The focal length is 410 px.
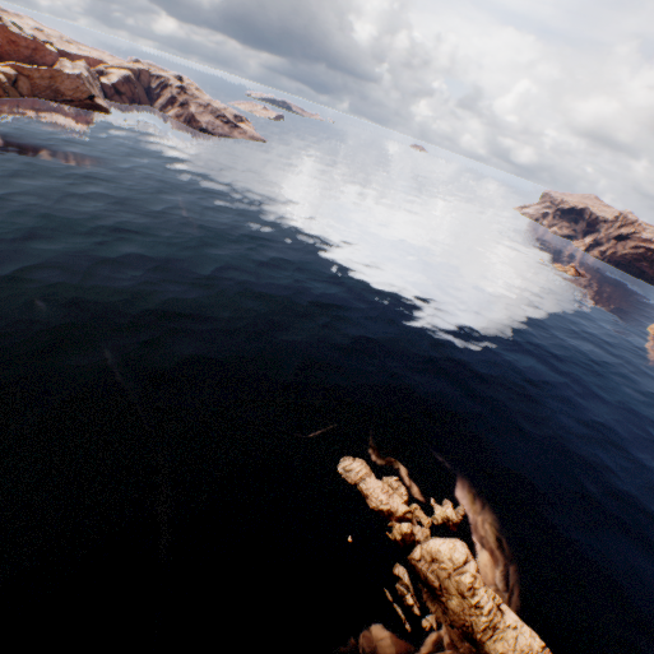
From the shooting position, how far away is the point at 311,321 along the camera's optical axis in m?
47.4

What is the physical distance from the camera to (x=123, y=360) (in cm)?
3216

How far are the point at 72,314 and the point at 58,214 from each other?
74.3 ft

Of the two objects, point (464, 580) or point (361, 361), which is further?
point (361, 361)

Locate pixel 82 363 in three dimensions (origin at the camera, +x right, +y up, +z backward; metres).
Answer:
(-18.96, -2.88, -30.38)

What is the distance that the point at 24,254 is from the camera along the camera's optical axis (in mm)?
40335

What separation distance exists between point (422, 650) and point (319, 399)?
19147mm

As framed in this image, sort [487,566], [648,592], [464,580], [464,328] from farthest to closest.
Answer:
[464,328] > [648,592] > [487,566] > [464,580]

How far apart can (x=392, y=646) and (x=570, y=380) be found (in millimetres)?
46763

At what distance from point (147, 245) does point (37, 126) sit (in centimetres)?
5191

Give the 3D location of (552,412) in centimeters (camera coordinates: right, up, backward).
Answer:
(2546, -978, -4742)

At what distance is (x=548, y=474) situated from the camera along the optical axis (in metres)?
37.5

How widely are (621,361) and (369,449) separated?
57.1 meters

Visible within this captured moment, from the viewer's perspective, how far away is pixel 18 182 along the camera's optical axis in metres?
54.1

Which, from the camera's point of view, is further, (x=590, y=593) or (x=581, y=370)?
(x=581, y=370)

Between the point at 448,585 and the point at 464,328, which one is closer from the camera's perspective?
the point at 448,585

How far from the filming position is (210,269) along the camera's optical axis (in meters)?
50.4

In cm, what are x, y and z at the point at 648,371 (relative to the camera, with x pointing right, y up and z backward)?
(5152, -735, -6860)

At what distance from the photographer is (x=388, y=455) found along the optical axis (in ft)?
108

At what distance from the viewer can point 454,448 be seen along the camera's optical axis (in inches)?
1433

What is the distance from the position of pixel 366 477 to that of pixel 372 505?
82.2 inches

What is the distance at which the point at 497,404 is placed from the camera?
148 ft

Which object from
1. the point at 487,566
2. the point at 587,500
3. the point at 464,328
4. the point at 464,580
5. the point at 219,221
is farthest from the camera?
the point at 219,221
